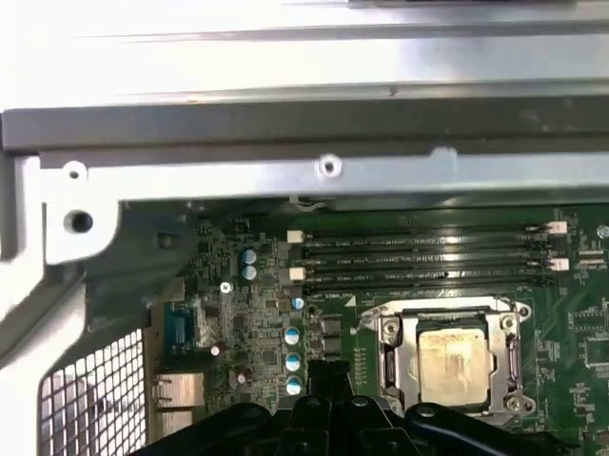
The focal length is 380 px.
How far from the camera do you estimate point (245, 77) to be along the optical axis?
0.815ft

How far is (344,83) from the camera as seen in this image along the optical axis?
0.825 ft

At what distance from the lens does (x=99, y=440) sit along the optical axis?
140mm

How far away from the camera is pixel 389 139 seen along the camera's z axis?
74mm

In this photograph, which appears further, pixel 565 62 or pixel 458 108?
pixel 565 62

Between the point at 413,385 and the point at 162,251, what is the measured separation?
6.25 inches

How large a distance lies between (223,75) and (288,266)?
13.4cm

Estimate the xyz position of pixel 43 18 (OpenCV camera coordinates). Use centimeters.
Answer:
(-16.8, -13.9, 24.3)

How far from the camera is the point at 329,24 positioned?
0.251m

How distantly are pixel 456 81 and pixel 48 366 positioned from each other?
26.9 cm

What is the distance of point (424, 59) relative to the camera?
253mm

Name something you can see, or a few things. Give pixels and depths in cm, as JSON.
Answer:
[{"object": "cpu cover", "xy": [506, 367], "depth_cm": 21.6}]

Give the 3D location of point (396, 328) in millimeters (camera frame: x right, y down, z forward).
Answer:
(54, 55, 215)

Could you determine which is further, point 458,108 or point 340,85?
point 340,85

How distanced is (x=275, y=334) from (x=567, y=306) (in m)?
0.175

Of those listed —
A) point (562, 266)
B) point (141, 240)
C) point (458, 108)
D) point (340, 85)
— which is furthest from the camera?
point (340, 85)

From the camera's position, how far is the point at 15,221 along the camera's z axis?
75 millimetres

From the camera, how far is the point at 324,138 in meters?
0.073
